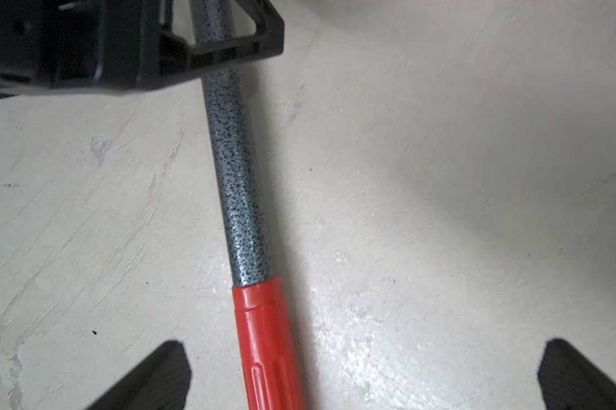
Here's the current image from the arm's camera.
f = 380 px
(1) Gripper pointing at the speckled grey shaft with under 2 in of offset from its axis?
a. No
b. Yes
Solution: a. No
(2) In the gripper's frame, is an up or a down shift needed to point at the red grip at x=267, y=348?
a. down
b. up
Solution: a. down
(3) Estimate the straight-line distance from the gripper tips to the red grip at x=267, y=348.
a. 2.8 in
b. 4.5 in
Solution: b. 4.5 in
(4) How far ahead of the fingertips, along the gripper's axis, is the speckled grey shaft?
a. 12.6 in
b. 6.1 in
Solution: b. 6.1 in
